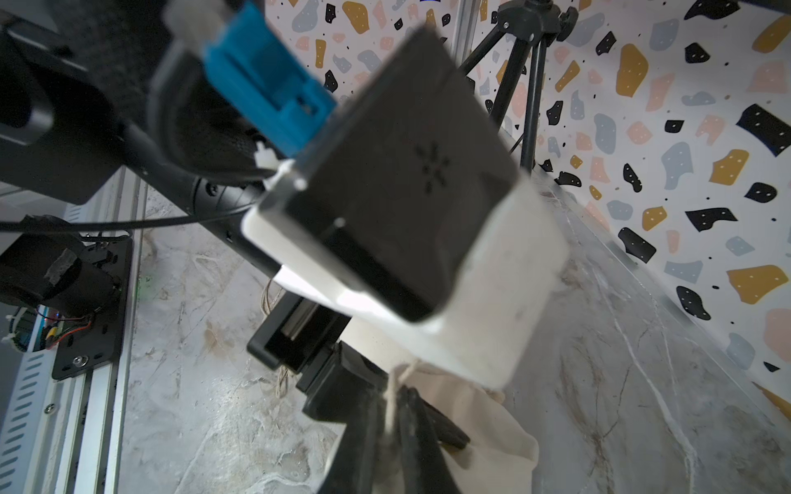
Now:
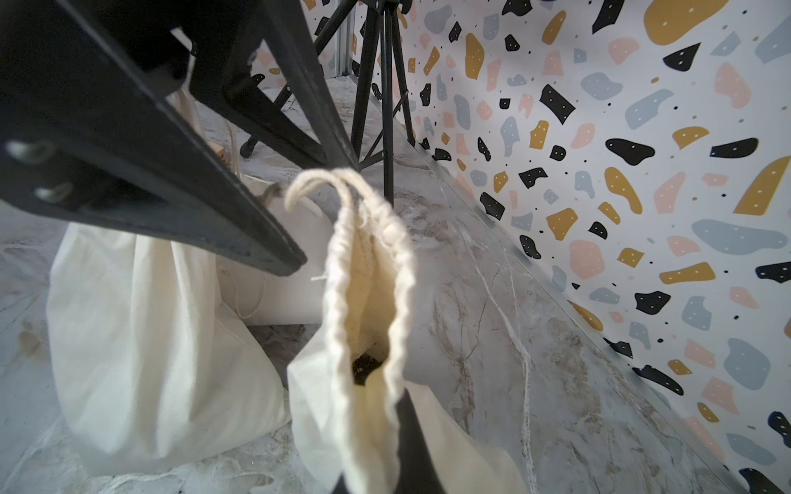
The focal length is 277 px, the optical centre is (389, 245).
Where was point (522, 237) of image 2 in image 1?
[680, 289]
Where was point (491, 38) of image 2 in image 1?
[662, 48]
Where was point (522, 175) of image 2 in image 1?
[691, 215]
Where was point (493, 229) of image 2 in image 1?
[636, 273]
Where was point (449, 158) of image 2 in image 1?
[578, 184]
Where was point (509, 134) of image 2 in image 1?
[677, 163]
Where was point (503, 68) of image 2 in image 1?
[677, 84]
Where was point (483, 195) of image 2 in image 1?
[624, 231]
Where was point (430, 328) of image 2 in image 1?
[556, 389]
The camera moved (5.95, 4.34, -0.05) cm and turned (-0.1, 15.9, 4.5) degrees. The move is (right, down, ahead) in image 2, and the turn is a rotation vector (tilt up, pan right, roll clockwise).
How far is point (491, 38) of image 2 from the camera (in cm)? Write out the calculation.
Same point in image 1: (662, 48)
Lens distortion: small, but non-square pixels can throw off triangulation
Depth by eye ≈ 42.4 cm
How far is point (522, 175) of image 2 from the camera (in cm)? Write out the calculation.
Same point in image 1: (691, 215)
Lens distortion: small
Corrected for the turn = (691, 215) rotated by (0.1, -15.9, -4.5) degrees = (557, 205)
Shift in x = 557 − 522 = 35 px
Pixels from centre = 557 − 389 = 168 px
Depth = (focal length × move right − pixels from centre × move ahead) / shift = (277 × 5.95 − 168 × (-0.05)) / 35 = (1648.15 − (-8.4)) / 35 = 1656.55 / 35 = 47.3 cm
